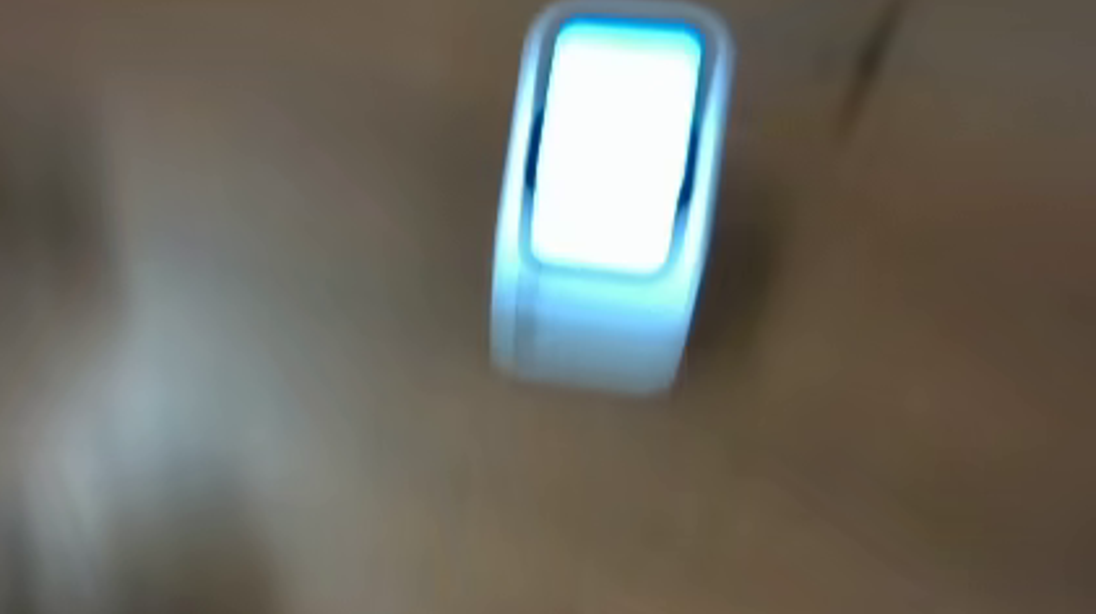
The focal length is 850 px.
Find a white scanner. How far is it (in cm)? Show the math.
Position in the image: (628, 58)
Endpoints: (506, 178), (713, 205)
Size in pixels = sqrt((713 - 506)^2 + (205 - 178)^2) = 209 px
True size ≈ 8.6 cm
Distance = focal length * true size / size in pixels = 850 * 8.6 / 209 = 35.0 cm
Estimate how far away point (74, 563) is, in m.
0.380
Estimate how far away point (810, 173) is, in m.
0.426
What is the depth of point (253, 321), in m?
0.423
